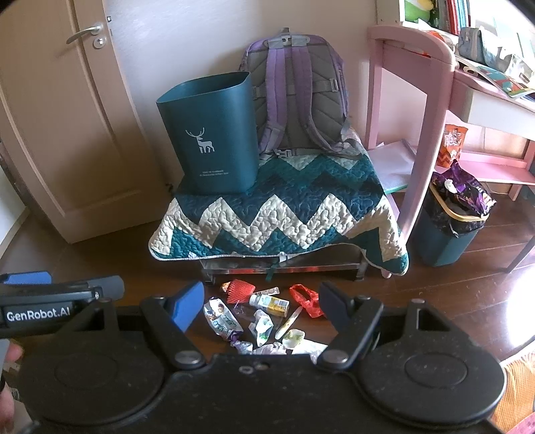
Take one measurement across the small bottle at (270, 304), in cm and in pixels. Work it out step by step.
Real span ≈ 13.1 cm
Endpoints: (249, 298), (288, 310)
Apparent span = √((288 − 249)² + (310 − 298)²) = 41 px
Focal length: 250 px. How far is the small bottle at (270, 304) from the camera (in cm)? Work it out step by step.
Distance from the camera = focal length × real span ÷ apparent span = 250 × 13.1 ÷ 41 = 79.9 cm
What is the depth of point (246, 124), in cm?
53.2
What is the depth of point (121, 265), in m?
1.013
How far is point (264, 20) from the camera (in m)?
0.630
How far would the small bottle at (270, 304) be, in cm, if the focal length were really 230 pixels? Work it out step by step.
Distance from the camera = focal length × real span ÷ apparent span = 230 × 13.1 ÷ 41 = 73.5 cm
